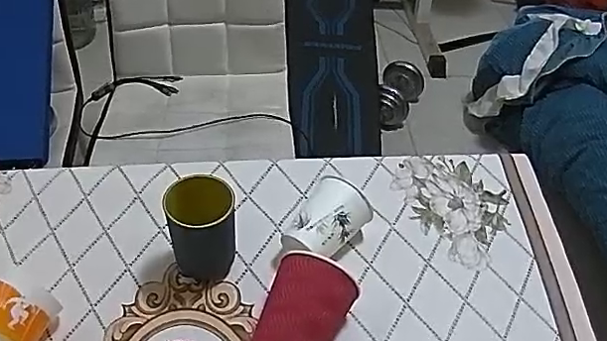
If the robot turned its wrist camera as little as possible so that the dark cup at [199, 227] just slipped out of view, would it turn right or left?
Right
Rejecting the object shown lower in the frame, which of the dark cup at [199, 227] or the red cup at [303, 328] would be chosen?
The dark cup
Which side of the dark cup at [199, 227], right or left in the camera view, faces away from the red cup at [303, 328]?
Left
